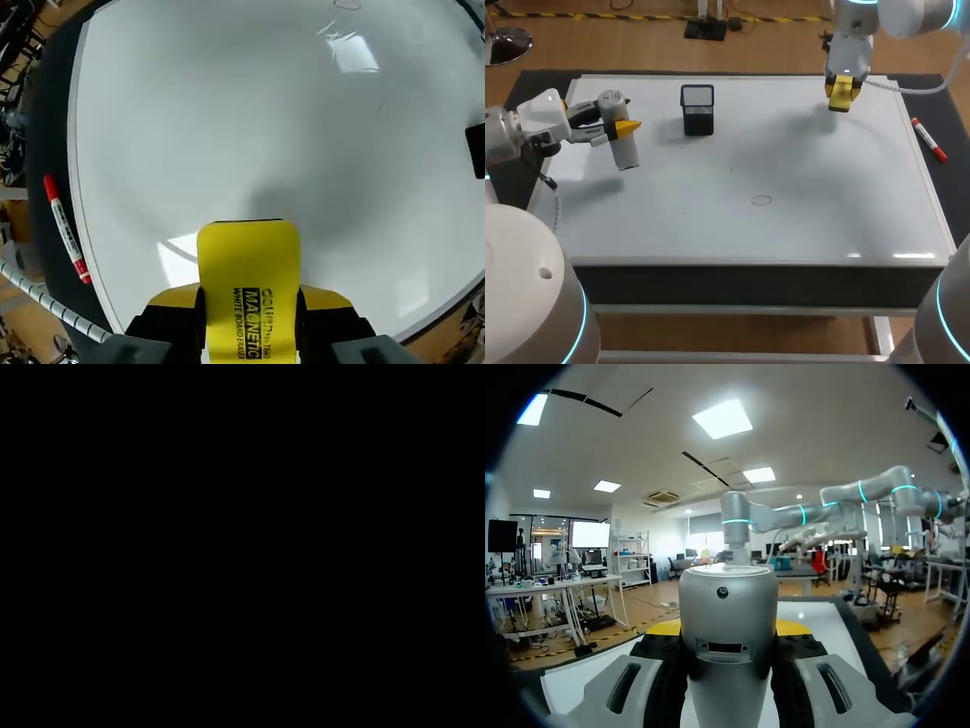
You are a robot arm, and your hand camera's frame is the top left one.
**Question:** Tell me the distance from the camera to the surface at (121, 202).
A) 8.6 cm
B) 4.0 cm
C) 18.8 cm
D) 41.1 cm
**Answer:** C

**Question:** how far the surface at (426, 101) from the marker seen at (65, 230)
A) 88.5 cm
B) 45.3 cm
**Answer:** B

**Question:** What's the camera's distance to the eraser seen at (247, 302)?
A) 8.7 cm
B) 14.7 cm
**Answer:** A

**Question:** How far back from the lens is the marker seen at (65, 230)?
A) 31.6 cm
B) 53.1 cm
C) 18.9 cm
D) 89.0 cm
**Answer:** C

